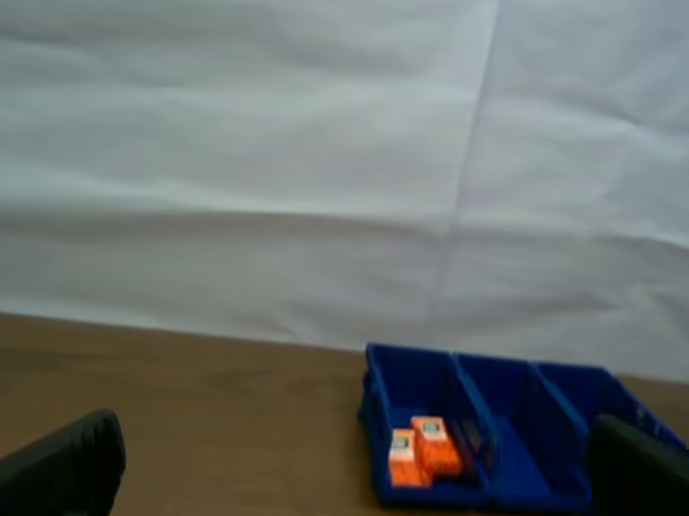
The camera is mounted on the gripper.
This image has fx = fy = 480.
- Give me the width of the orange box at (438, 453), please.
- The true width of the orange box at (438, 453) is 3.6 cm.
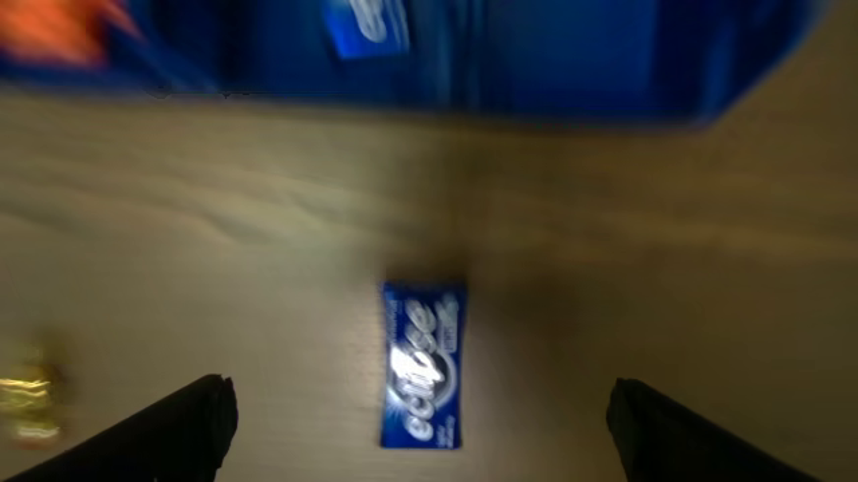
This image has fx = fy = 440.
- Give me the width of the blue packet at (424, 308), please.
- The true width of the blue packet at (424, 308) is 3.0 cm.
